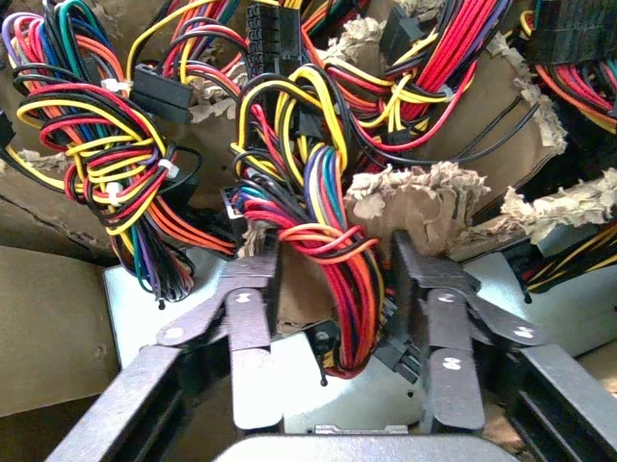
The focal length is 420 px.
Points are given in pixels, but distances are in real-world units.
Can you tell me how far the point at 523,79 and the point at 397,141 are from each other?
0.176 feet

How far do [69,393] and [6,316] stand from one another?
4.8 centimetres

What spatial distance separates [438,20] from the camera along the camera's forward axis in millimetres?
184

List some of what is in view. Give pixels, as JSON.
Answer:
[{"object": "power supply", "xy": [341, 390]}]

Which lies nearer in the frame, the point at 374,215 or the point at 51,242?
the point at 374,215

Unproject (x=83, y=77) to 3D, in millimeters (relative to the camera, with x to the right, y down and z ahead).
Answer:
(-82, -56, 153)

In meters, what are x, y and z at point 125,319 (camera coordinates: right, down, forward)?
(-0.106, 0.051, 0.242)

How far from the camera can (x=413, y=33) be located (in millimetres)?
174

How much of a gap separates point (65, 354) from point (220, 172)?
0.119 metres

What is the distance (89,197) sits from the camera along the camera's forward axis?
16.7cm

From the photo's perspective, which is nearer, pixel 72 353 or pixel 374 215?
pixel 374 215

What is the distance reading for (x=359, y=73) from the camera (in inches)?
6.98

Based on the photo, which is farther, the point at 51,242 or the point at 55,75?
the point at 51,242

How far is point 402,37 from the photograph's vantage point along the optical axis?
0.579ft

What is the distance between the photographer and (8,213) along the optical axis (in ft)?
0.633

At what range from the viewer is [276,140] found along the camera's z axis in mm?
163

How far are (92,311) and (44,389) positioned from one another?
0.169 ft

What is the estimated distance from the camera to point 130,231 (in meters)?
0.178
